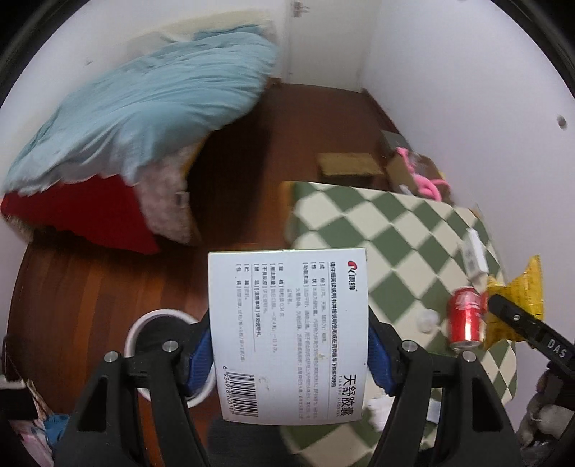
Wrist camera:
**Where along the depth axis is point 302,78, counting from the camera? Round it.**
~192 cm

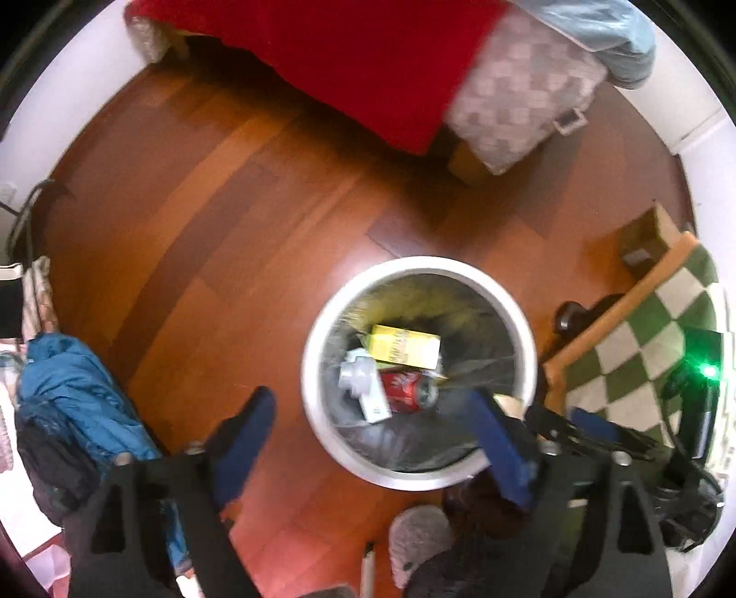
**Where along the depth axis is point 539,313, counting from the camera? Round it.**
~58 cm

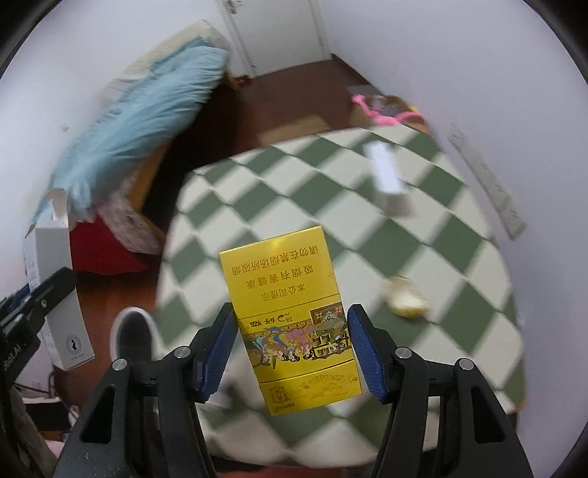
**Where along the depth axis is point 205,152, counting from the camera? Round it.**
~132 cm

